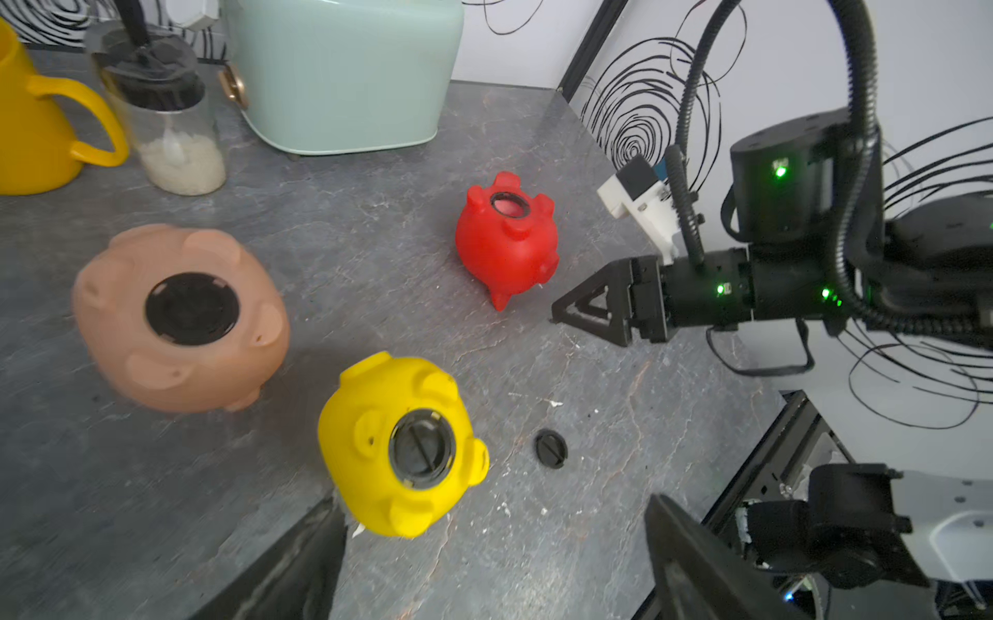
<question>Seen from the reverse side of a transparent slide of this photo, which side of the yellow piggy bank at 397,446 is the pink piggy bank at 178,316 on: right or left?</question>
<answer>Right.</answer>
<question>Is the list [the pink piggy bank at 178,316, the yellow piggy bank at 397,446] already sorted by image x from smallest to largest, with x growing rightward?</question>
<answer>Yes.</answer>
